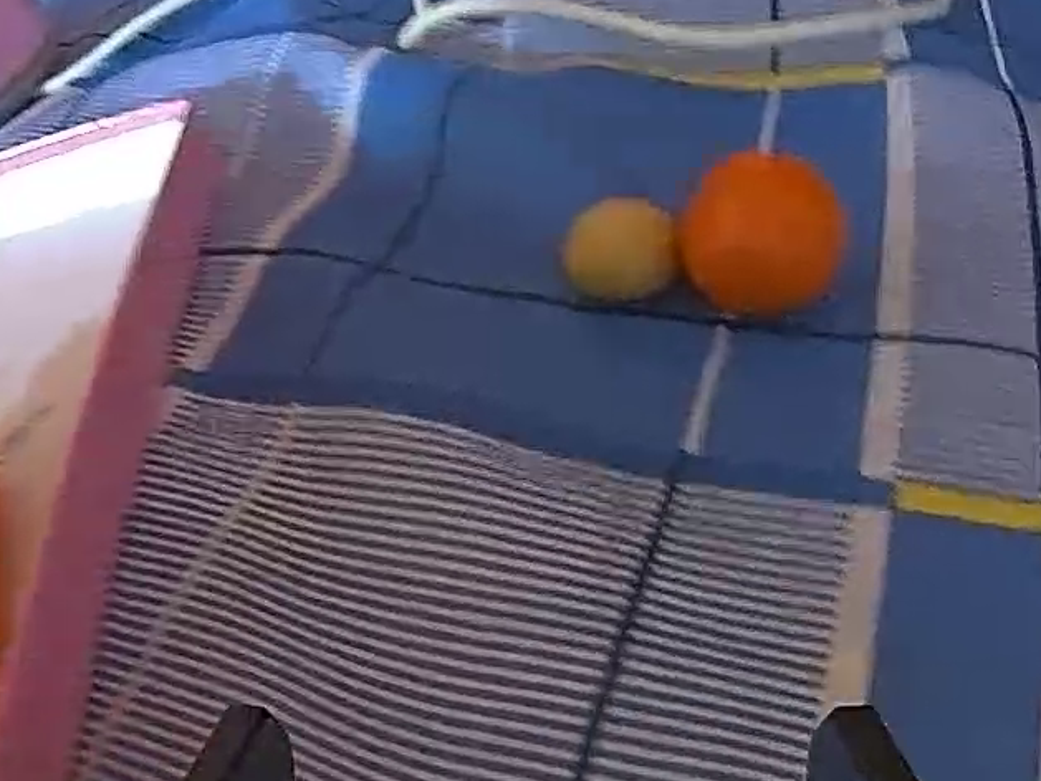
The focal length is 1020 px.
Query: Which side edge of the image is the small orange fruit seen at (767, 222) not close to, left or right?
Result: left
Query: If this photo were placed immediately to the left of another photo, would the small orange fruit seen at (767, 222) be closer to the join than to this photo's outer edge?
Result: yes
